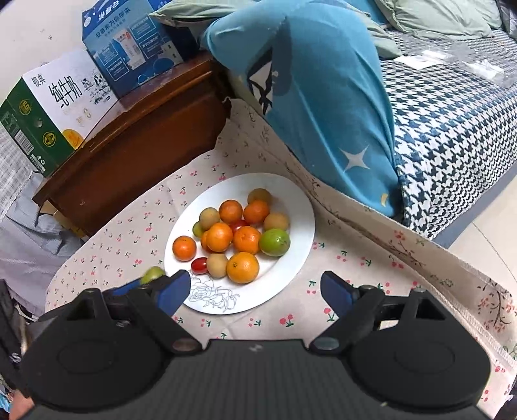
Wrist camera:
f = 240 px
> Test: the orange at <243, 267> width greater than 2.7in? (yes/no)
No.
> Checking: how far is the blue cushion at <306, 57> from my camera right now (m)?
About 0.127m.
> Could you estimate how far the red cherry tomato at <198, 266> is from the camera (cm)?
About 27.6cm.
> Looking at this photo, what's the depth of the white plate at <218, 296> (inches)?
About 9.8in.
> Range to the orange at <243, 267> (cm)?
About 23.9cm.
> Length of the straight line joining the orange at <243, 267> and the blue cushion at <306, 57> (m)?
About 0.195m.
